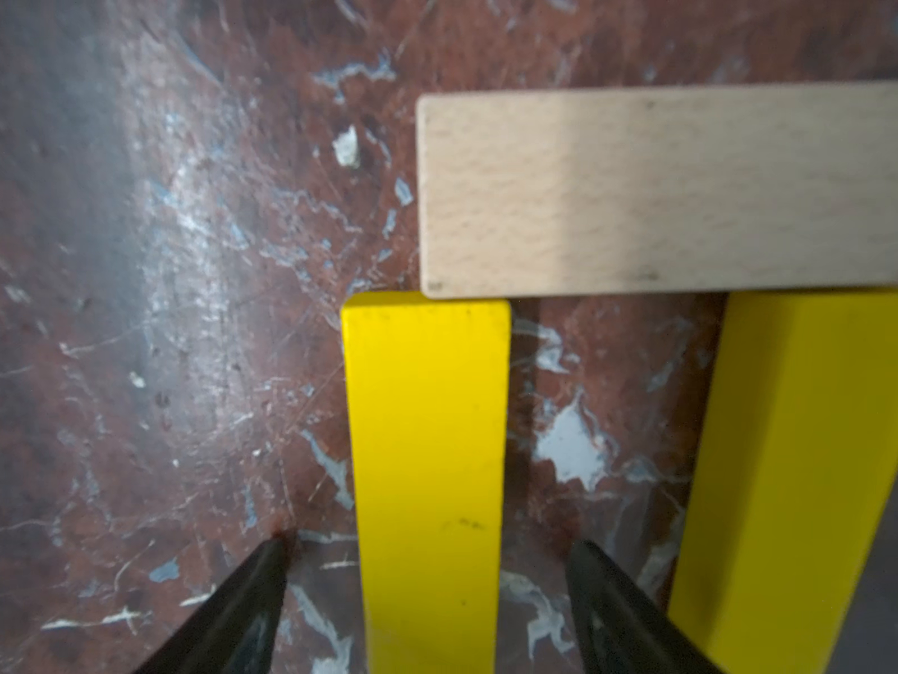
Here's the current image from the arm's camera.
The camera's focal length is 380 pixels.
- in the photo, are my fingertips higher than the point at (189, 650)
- Yes.
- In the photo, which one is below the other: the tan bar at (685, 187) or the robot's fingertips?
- The robot's fingertips.
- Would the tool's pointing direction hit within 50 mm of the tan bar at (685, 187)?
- No.
